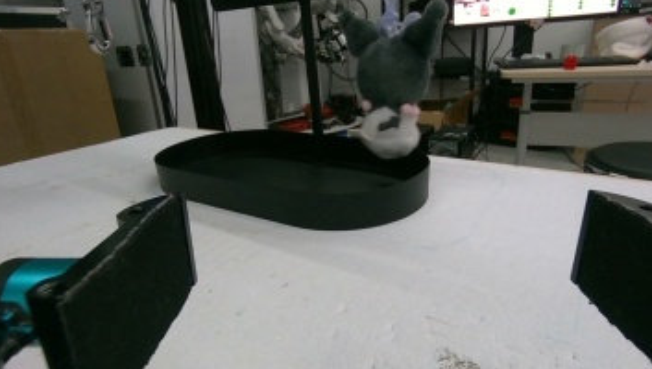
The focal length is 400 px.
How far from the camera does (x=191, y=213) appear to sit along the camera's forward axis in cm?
34.7

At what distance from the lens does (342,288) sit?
0.228 metres

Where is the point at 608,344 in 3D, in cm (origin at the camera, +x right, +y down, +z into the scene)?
(12.5, 7.1, 17.1)

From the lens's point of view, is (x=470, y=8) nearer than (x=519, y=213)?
No

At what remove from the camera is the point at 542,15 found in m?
1.477

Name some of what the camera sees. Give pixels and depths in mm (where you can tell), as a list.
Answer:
- black oval tray [300, 200]: 298 mm
- small metal carabiner [95, 13]
- black T-shaped rack [311, 61]: 414 mm

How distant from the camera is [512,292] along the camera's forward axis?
0.211 metres

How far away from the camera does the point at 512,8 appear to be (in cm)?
151.0

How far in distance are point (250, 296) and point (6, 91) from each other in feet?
6.574

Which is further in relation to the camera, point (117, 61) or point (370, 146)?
point (117, 61)

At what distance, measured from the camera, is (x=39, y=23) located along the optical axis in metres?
2.005

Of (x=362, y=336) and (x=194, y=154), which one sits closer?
(x=362, y=336)

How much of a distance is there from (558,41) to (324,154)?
9.863 ft

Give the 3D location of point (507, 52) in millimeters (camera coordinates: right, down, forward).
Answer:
(1341, -978, 2930)

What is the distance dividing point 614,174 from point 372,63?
0.852 m

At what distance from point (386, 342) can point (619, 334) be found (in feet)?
0.346

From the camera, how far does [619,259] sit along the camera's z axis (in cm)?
6.8

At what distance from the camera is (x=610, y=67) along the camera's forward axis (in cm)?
122.0
